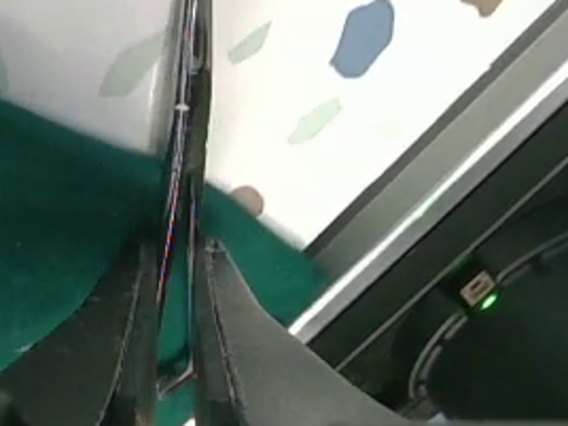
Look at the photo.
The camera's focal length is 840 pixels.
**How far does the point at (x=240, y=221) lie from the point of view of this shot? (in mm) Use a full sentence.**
The distance between the lens and the point at (x=240, y=221) is 156 millimeters.

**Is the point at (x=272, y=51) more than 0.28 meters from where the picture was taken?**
No.

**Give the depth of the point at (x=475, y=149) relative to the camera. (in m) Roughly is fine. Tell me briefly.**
The depth of the point at (x=475, y=149) is 0.18 meters.

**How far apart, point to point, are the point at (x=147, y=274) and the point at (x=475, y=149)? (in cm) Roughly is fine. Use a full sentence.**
A straight line from the point at (x=147, y=274) to the point at (x=475, y=149) would be 9 centimeters long.

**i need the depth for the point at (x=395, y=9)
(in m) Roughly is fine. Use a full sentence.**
From the viewpoint of this photo, the point at (x=395, y=9) is 0.14 meters away.

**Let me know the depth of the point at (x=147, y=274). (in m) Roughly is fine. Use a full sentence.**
From where the picture was taken, the point at (x=147, y=274) is about 0.12 meters away.

